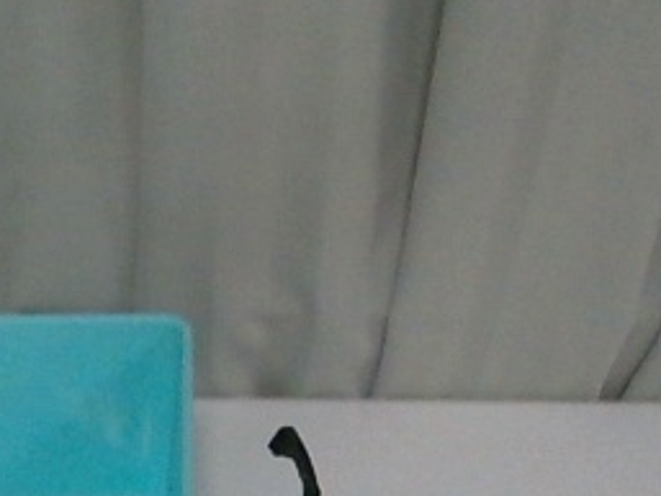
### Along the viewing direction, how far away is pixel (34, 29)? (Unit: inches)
Around 18 in.

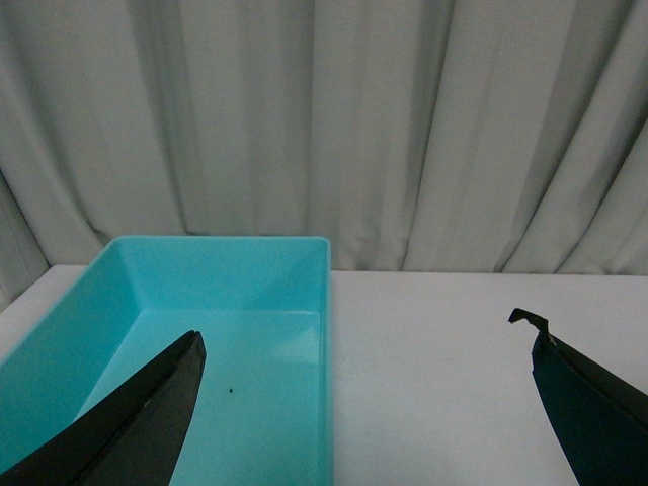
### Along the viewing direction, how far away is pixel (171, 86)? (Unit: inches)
Around 17 in.

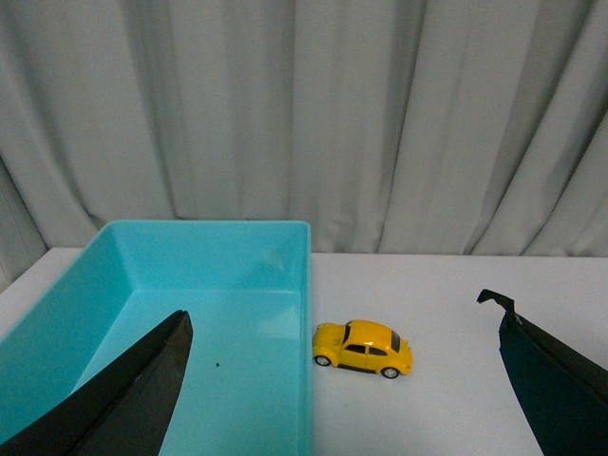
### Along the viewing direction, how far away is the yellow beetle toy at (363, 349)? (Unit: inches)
Around 15 in.

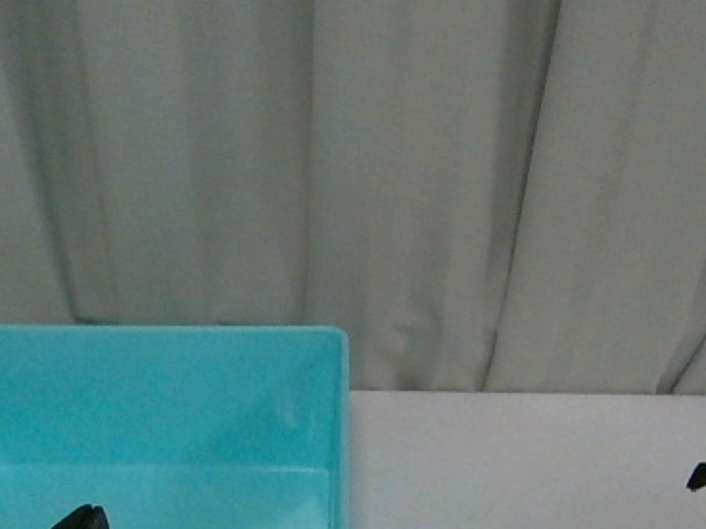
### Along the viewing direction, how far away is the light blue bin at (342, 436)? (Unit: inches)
Around 15 in.

